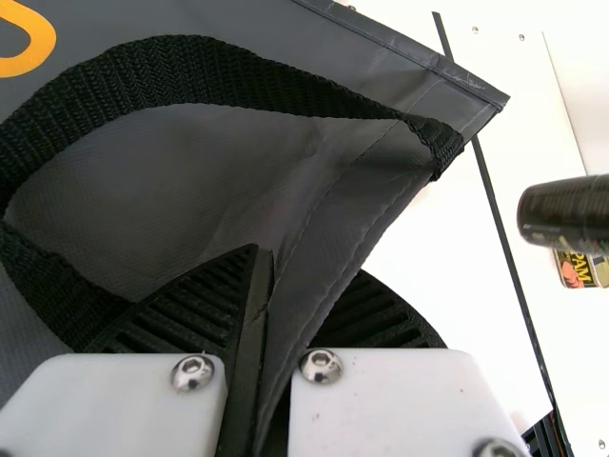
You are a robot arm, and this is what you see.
> What's the distance to the point at [587, 161] from the camera position, in mm?
around 691 mm
> Depth-wise, which is further back, the point at [405, 295] or the point at [470, 186]?
the point at [470, 186]
> Out of the point at [425, 206] and the point at [589, 135], which is closer in?
the point at [425, 206]
> If I drew a straight line from the point at [589, 135] to the point at [587, 161], how long would it be, in mm?
around 47 mm
